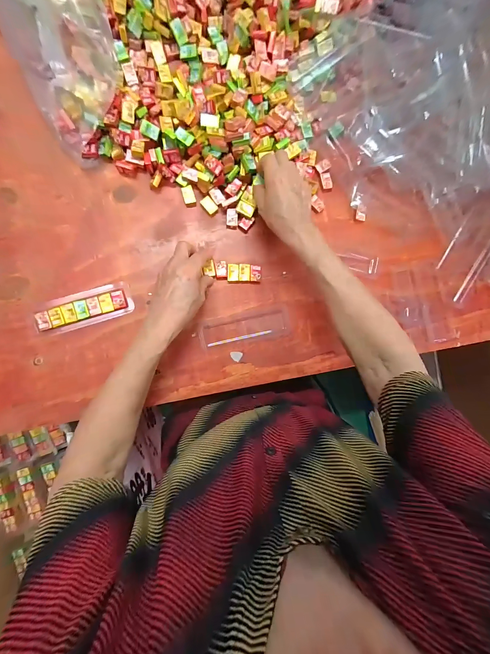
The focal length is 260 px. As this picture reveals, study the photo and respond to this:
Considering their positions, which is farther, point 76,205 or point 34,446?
point 34,446

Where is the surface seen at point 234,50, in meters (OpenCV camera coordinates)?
(-0.015, -0.420, 0.400)

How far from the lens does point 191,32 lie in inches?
15.49

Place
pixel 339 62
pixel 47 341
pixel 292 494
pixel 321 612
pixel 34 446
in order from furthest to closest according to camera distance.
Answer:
pixel 34 446
pixel 339 62
pixel 47 341
pixel 292 494
pixel 321 612

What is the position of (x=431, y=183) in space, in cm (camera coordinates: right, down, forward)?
(30.0, -23.1, 42.4)

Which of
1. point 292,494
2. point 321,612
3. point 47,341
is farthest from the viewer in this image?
point 47,341

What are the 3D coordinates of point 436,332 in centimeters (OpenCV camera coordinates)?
(31.5, 0.9, 43.5)

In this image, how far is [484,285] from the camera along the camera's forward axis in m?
0.449

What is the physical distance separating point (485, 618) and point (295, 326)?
318 mm

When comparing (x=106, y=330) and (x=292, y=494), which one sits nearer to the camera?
(x=292, y=494)

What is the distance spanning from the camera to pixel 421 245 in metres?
0.439

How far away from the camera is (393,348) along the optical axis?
309mm

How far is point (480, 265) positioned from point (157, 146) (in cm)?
55.4

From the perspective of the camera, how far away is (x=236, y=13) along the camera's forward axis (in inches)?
15.52

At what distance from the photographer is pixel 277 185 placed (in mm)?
334

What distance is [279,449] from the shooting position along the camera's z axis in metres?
0.306

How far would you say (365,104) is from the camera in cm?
40.9

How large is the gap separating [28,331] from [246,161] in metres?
0.390

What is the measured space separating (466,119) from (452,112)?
23 mm

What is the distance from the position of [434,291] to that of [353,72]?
0.375 m

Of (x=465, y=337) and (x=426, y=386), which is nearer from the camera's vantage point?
(x=426, y=386)

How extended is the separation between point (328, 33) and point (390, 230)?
32.3cm

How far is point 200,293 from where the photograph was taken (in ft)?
1.132
